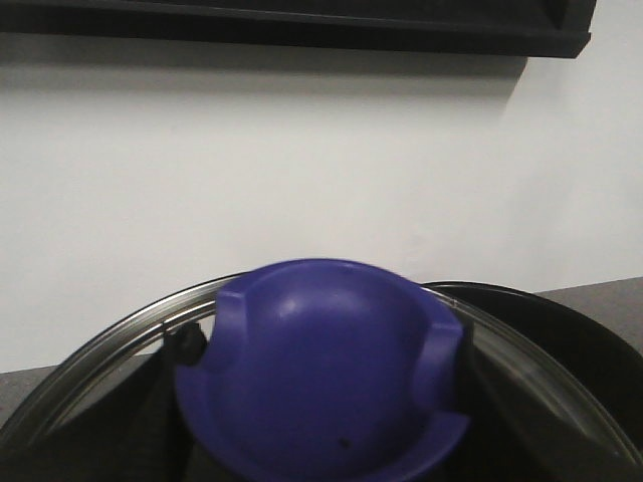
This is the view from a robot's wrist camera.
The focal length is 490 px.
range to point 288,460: 9.1 cm
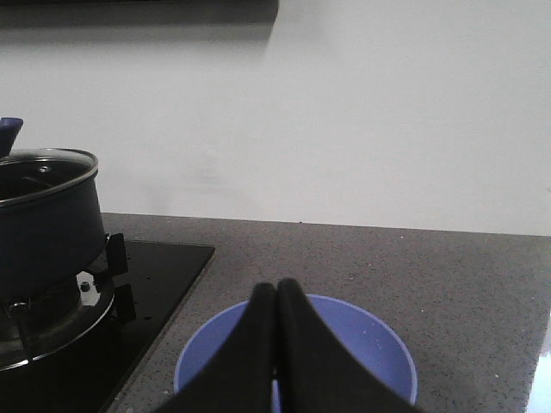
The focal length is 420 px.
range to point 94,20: 58.9 cm
